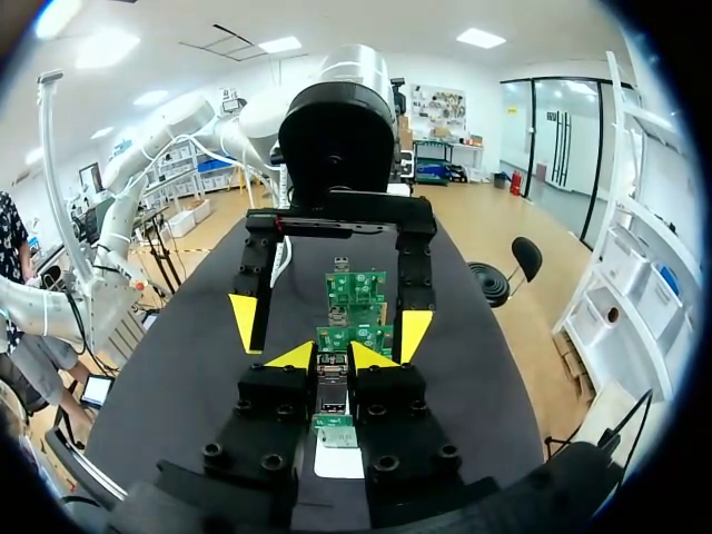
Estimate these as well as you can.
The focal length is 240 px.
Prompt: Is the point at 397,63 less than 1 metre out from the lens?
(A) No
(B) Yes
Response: A

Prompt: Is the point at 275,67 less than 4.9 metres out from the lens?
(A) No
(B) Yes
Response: B

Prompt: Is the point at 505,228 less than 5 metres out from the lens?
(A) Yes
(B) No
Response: A

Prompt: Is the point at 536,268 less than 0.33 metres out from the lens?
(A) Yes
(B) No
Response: B

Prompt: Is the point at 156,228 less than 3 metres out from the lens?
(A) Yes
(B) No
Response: A

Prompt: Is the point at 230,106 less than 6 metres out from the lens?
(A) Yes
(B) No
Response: A

